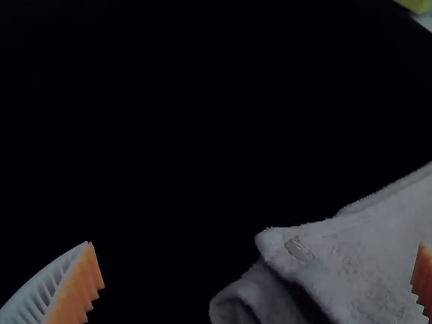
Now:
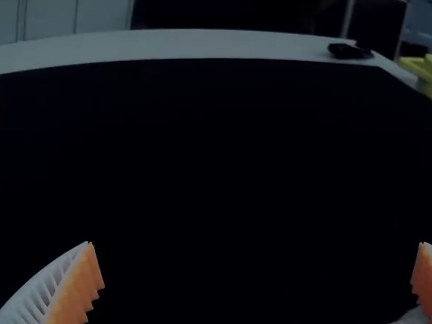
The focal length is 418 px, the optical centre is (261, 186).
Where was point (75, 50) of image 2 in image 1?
out of view
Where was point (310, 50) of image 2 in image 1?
out of view
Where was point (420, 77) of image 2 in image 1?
out of view
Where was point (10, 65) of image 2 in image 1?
out of view
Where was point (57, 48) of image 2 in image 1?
out of view
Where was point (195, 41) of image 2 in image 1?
out of view
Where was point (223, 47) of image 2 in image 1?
out of view
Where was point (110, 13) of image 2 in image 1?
out of view
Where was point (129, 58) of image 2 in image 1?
out of view
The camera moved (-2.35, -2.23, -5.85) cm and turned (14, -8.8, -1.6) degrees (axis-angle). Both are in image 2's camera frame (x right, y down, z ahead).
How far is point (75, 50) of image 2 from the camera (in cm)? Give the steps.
Same point in image 1: out of view, so can't triangulate
Depth by eye ≈ 69.0 cm
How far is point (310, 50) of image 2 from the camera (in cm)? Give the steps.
Same point in image 1: out of view, so can't triangulate
Depth by eye ≈ 94.4 cm
